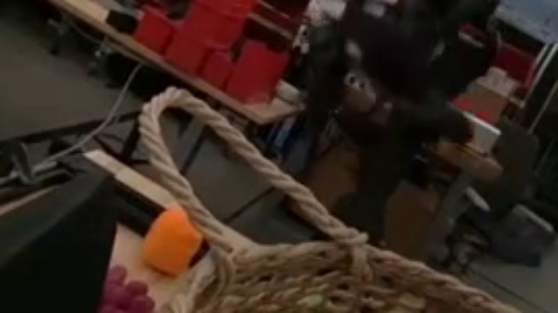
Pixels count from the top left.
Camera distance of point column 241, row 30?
247 cm

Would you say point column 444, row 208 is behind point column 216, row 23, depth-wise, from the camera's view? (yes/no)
Yes

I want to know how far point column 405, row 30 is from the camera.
55 cm

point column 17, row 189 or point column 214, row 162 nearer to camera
Point column 17, row 189

